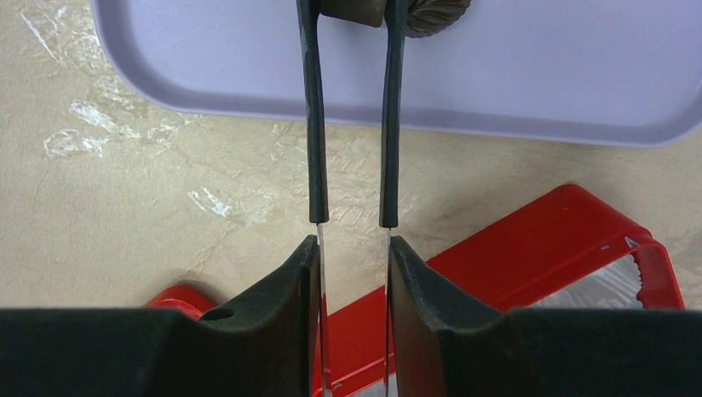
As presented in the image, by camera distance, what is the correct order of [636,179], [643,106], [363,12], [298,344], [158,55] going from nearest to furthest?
1. [298,344]
2. [363,12]
3. [158,55]
4. [643,106]
5. [636,179]

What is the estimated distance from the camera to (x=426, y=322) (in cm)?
6.3

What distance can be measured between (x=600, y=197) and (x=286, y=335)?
23.3cm

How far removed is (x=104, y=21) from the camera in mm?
165

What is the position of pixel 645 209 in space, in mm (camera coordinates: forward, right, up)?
(231, 188, -7)

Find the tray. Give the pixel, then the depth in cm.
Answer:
(521,68), 18.9 cm

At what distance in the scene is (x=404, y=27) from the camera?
135mm

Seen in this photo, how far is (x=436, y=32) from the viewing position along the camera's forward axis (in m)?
0.18

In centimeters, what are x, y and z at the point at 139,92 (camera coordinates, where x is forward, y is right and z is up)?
(17.4, -9.7, 4.9)

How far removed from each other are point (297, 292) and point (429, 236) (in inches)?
6.13

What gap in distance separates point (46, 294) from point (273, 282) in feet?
0.73

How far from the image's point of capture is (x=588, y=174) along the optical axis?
0.720ft

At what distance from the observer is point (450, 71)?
188mm

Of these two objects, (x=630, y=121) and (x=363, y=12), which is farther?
(x=630, y=121)

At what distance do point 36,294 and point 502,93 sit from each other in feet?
0.98

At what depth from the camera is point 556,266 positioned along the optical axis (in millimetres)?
179

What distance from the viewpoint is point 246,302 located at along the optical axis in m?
0.08

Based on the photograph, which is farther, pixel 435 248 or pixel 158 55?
pixel 435 248

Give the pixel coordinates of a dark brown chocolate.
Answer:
(353, 3)
